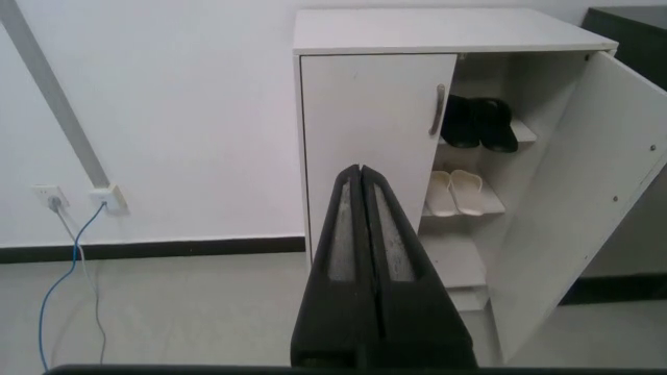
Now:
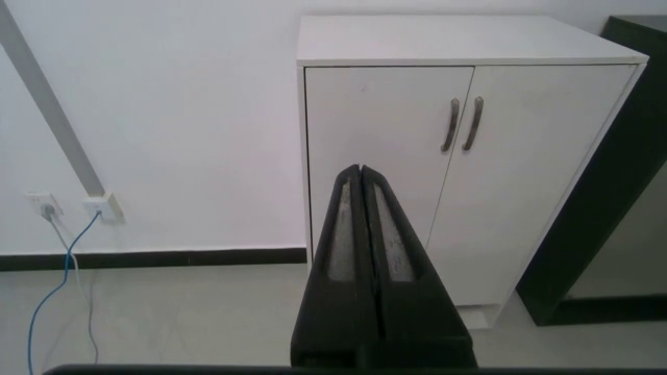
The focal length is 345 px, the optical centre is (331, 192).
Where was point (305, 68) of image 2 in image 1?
[301, 56]
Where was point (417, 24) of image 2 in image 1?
[406, 17]
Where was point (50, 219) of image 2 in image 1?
[57, 211]
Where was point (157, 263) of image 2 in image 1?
[161, 253]
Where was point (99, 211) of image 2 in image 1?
[104, 203]
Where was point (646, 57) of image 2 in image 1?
[616, 44]
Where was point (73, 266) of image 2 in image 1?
[80, 257]
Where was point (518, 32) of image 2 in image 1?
[501, 23]
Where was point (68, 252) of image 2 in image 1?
[75, 243]
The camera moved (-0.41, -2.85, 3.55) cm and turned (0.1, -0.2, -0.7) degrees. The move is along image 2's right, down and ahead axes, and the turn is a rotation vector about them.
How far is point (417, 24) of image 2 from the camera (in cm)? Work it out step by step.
In image 1: (406, 17)
Lens distortion: small
Without the rotation = (406, 17) rotated by (-0.1, 0.2, 0.7) degrees = (409, 19)
Shift in x = 409 - 417 = -8 px, too small to triangulate
Estimated depth ≈ 59.3 cm
